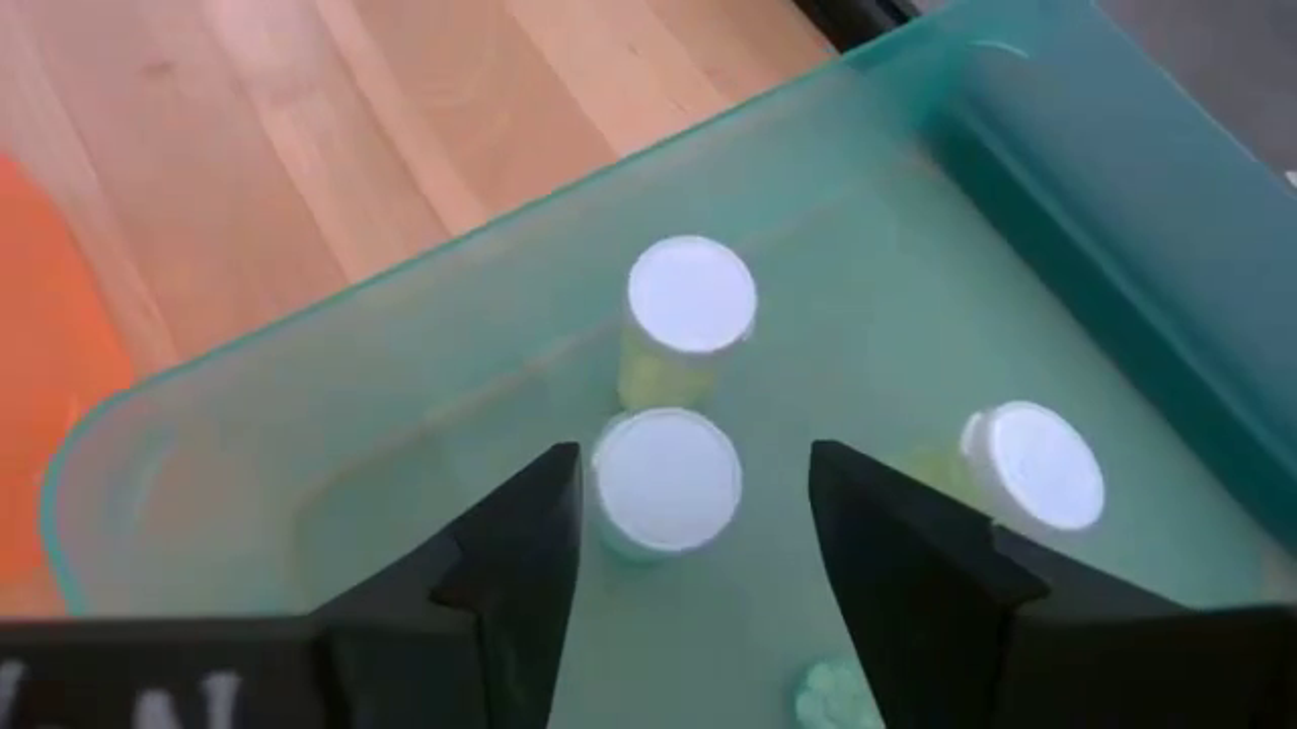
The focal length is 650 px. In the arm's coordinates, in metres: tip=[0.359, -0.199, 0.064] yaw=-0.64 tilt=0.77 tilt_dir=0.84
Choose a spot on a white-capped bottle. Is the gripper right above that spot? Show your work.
White-capped bottle: at (667, 480)
Spot straight below the gripper: (709, 479)
Error right in the picture ≈ -0.008 m
Error up in the picture ≈ 0.000 m
Picture right, in the arm's axes = (cos(yaw), sin(yaw)) = (cos(-0.64), sin(-0.64)) = (0.802, -0.597)
Picture up, in the arm's axes = (-sin(yaw), cos(yaw)) = (0.597, 0.802)
Move = error right × picture right + error up × picture up = -0.008 × (0.802, -0.597) + 0.000 × (0.597, 0.802) = (-0.006, 0.005) m
New position = tip + move = (0.359, -0.199) + (-0.006, 0.005) = (0.353, -0.194) m
Length of the move = √((-0.006)² + 0.005²) = 0.008 m
Lined up (within 0.02 m)? 0.008 < 0.02, so yes
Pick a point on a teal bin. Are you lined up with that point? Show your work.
Teal bin: at (1054, 225)
Spot straight below the gripper: (709, 479)
Error right in the picture ≈ 0.120 m
Error up in the picture ≈ 0.094 m
Picture right, in the arm's axes = (cos(yaw), sin(yaw)) = (cos(-0.64), sin(-0.64)) = (0.802, -0.597)
Picture up, in the arm's axes = (-sin(yaw), cos(yaw)) = (0.597, 0.802)
Move = error right × picture right + error up × picture up = 0.120 × (0.802, -0.597) + 0.094 × (0.597, 0.802) = (0.152, 0.004) m
New position = tip + move = (0.359, -0.199) + (0.152, 0.004) = (0.511, -0.195) m
Length of the move = √(0.152² + 0.004²) = 0.152 m
Lined up (within 0.02 m)? 0.152 ≥ 0.02, so no
